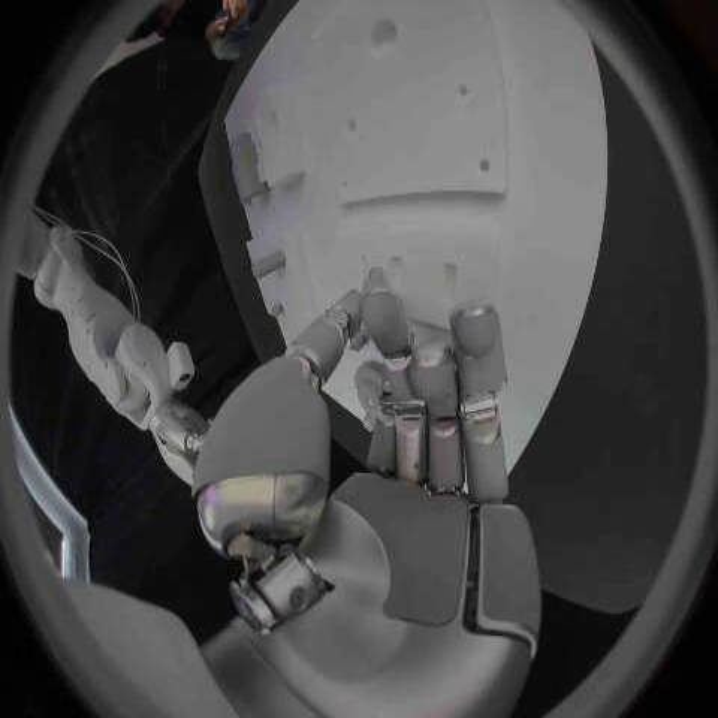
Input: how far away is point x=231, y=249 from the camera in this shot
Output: Point x=231, y=249 sits about 39.4 centimeters away.
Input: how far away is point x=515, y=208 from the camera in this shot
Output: Point x=515, y=208 sits about 7.2 centimeters away.
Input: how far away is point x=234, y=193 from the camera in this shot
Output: Point x=234, y=193 sits about 27.1 centimeters away.
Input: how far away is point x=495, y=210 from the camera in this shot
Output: Point x=495, y=210 sits about 7.9 centimeters away.
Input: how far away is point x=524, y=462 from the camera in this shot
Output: Point x=524, y=462 sits about 13.6 centimeters away.
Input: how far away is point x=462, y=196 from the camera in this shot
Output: Point x=462, y=196 sits about 8.6 centimeters away.
